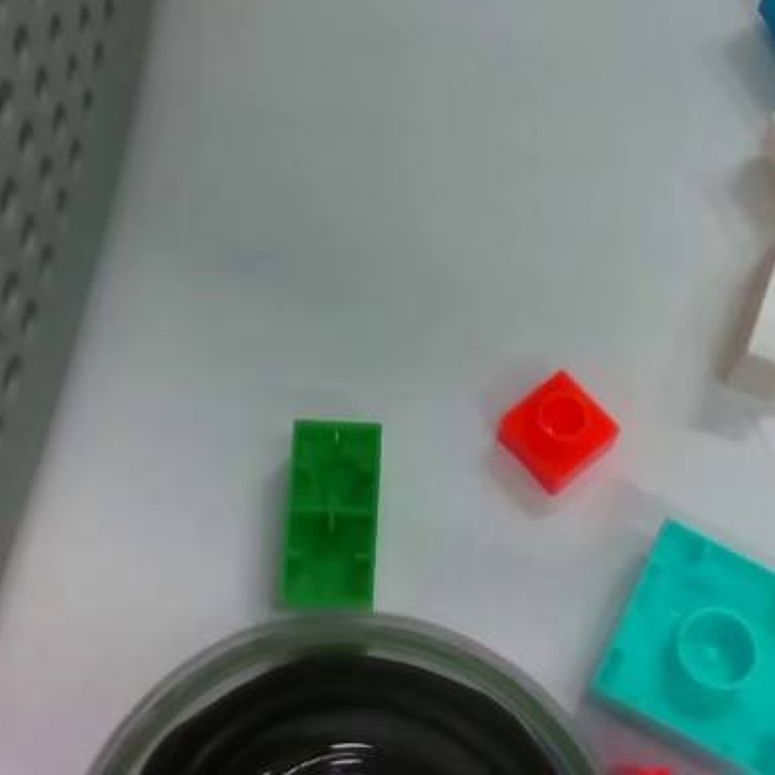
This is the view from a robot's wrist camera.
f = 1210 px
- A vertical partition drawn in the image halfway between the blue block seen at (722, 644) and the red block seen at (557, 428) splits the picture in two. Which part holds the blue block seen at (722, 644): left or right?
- right
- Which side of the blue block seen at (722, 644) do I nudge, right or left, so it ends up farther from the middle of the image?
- left
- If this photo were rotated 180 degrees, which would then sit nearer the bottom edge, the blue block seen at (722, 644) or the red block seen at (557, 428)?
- the red block
